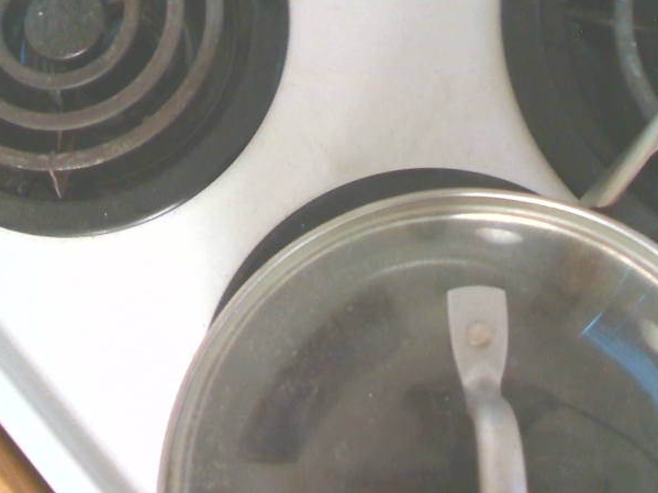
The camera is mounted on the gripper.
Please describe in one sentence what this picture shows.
The picture shows a white electric stovetop seen from above, with coil burners and a piece of cookware covered by a transparent, metal-rimmed lid.
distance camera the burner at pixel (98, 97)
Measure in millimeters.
about 286 millimeters
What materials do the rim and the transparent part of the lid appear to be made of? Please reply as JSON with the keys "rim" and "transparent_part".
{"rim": "metal", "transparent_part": "glass"}
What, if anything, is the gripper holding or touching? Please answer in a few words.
Nothing visible; no gripper is in view.
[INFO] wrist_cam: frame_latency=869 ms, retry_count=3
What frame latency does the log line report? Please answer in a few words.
869 ms
